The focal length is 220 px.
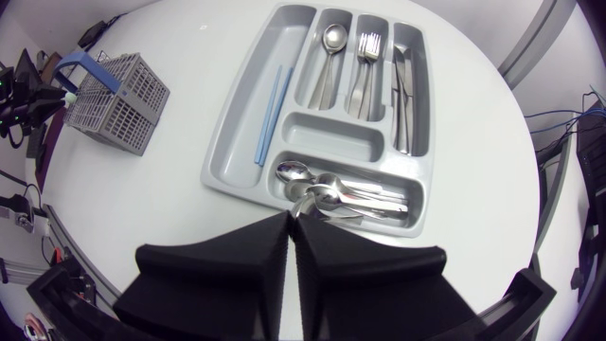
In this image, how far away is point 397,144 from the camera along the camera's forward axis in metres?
0.275

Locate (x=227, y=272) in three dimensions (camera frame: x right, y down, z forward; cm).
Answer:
(-1.3, 2.3, 3.8)

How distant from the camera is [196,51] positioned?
397 millimetres

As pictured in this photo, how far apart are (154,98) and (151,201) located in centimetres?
18.7

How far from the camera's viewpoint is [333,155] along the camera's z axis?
246mm

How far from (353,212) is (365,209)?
16 mm

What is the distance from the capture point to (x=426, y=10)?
0.391 metres

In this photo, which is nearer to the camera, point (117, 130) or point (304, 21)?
point (117, 130)

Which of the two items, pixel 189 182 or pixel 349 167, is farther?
pixel 189 182

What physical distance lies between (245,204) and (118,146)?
0.244 meters

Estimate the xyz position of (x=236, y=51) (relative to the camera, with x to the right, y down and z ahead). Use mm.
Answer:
(-115, -214, 378)

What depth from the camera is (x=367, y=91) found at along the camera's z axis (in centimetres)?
31.2

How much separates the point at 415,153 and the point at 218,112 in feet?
1.008

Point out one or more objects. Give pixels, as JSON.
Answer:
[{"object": "spoon", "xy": [308, 203]}]

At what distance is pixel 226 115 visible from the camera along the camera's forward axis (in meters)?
0.278

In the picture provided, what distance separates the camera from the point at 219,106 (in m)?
0.336

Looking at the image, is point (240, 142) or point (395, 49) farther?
point (395, 49)

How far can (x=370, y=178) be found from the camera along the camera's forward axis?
0.837ft
